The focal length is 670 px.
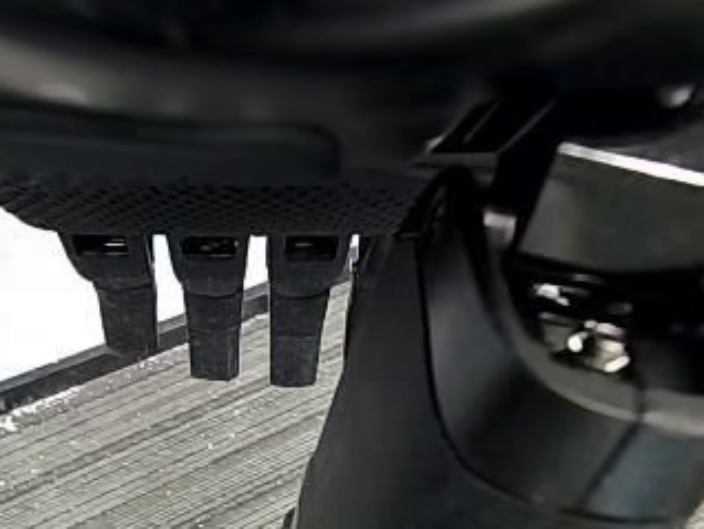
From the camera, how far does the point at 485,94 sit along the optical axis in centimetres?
6.0

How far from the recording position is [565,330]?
0.066 meters

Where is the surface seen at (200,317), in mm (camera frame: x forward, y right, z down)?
(142, -33, 11)

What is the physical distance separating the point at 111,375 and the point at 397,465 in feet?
1.746

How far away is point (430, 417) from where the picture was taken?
7.1 centimetres

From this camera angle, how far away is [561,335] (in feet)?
0.216

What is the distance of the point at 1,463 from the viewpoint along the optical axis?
51.5cm

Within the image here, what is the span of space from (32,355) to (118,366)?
74 mm

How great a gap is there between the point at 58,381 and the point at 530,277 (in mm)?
544

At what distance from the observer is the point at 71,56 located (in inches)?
2.05

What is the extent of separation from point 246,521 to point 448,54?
1.859 ft

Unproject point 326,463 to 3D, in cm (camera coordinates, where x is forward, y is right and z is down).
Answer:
(9.7, -0.4, 3.0)

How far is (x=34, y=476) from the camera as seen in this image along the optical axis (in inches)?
20.43

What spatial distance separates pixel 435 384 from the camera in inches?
2.73

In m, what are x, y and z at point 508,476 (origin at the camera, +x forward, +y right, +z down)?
(0.068, 0.015, 0.021)

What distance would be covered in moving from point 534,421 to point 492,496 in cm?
1.2

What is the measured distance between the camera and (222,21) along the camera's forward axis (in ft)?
0.172
